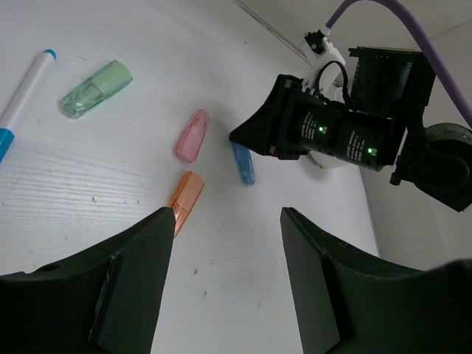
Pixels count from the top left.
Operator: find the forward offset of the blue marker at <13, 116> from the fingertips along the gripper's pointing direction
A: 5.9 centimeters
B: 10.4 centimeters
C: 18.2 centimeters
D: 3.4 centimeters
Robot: B
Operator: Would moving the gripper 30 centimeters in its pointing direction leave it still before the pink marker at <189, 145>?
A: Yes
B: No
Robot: B
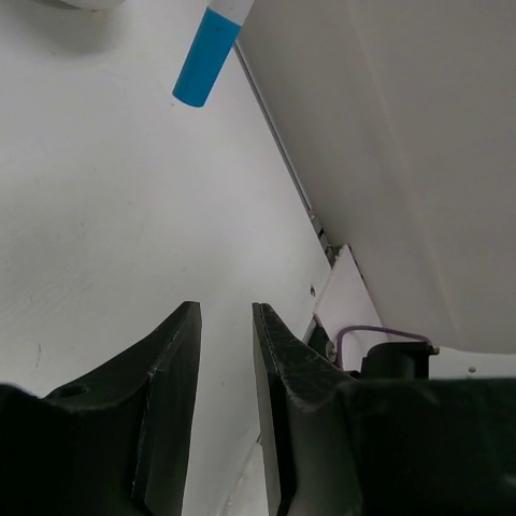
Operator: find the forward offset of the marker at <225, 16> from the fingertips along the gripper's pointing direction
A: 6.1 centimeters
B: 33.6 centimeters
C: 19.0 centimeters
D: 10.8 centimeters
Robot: A
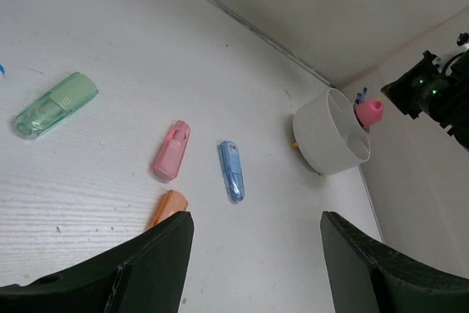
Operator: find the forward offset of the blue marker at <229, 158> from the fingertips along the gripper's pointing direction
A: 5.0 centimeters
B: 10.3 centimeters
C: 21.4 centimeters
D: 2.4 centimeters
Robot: C
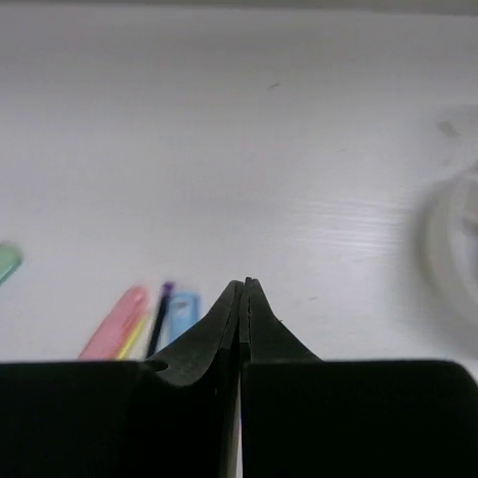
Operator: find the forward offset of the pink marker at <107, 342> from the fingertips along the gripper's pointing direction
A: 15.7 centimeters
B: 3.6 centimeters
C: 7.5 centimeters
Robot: C
